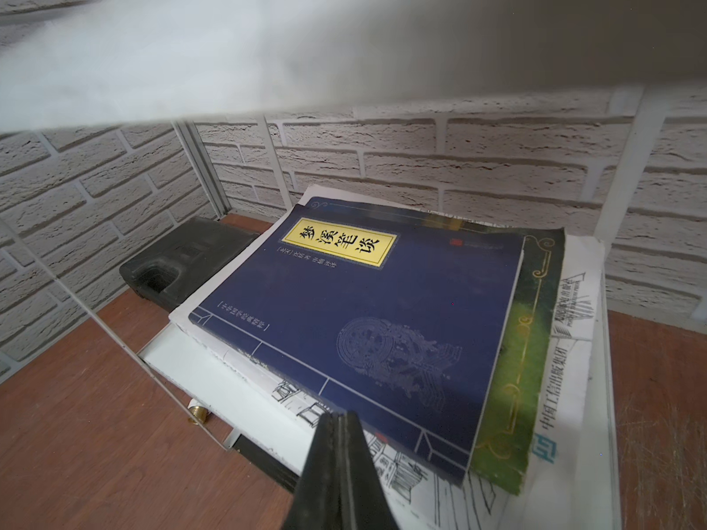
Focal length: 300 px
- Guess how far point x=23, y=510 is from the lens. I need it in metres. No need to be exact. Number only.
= 0.34
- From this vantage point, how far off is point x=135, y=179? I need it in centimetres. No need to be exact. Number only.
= 70
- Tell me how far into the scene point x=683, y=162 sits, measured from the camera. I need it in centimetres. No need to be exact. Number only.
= 31
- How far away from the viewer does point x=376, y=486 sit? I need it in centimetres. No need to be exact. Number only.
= 6
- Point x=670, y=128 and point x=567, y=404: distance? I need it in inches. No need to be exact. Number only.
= 13
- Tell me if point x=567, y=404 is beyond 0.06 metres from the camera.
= Yes.
